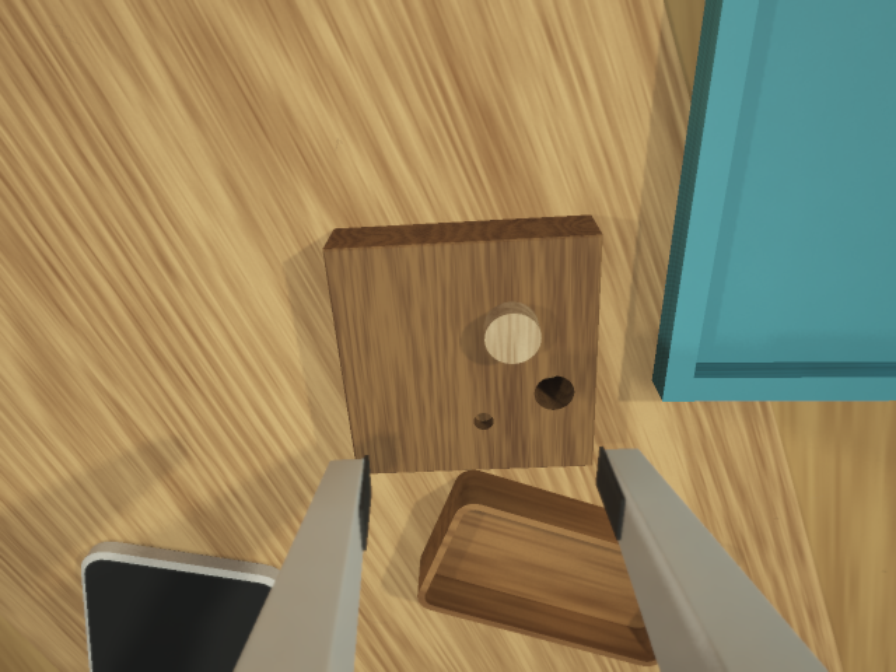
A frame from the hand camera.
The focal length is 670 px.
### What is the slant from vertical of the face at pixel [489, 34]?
90 degrees

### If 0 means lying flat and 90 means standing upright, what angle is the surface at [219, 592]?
0 degrees

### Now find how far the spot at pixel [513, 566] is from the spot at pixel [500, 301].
11.0 centimetres

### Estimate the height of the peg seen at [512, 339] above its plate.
0.7 centimetres

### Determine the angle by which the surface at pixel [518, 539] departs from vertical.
90 degrees

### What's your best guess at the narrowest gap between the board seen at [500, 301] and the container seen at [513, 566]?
1.3 centimetres

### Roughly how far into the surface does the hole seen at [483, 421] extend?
0.4 centimetres

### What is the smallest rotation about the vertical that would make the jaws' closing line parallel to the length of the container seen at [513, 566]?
20 degrees

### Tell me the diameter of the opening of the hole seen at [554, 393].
1.1 centimetres

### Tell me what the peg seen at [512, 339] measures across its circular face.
1.4 centimetres

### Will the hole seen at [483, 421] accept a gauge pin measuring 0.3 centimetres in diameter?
Yes

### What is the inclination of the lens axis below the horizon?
63 degrees

